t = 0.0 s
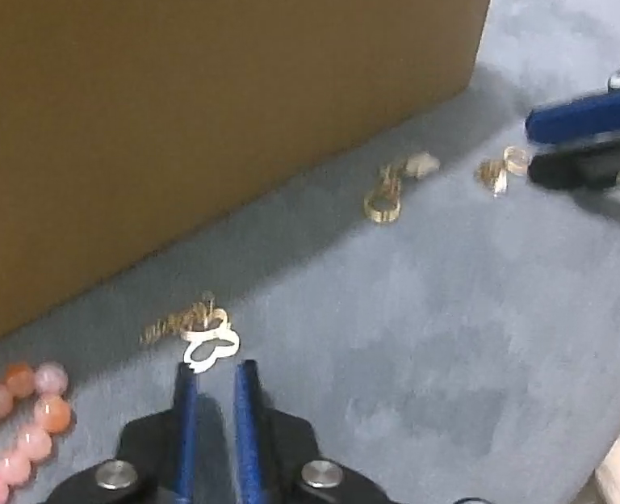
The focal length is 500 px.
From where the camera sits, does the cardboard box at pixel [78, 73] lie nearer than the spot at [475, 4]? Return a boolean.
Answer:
True
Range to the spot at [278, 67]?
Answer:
Its depth is about 5.2 inches.
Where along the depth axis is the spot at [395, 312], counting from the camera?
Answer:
5.9 inches, roughly.
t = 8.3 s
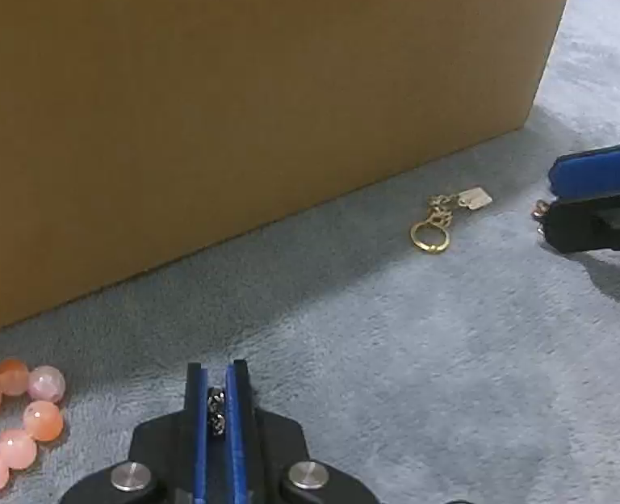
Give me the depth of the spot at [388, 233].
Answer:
It's about 6.2 inches away.
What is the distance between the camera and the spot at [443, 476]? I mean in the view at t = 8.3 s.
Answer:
It's roughly 4.3 inches from the lens.
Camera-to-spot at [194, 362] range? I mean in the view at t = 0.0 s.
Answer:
I'd say 5.3 inches.
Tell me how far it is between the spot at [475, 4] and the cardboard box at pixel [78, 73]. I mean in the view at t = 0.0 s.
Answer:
Roughly 6.3 inches in a straight line.
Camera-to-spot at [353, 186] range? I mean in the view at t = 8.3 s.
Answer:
Somewhere near 6.5 inches.
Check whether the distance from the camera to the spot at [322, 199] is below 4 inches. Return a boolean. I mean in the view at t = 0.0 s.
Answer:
False
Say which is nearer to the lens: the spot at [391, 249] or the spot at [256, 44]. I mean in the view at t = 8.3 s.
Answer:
The spot at [256, 44], it seems.
